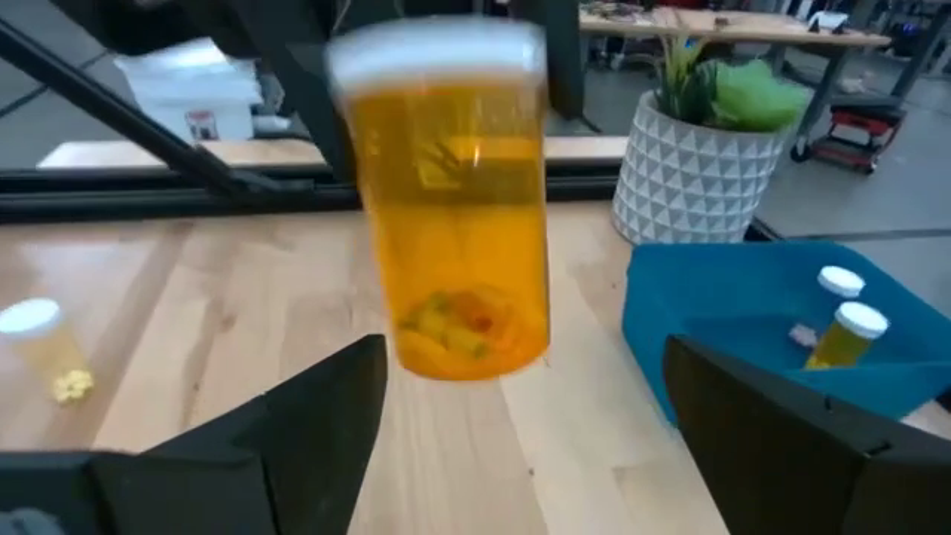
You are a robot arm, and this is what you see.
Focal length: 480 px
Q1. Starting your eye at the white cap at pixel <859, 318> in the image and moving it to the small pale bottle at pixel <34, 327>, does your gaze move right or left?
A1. left

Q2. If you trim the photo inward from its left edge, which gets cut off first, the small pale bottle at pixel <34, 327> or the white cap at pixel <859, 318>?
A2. the small pale bottle

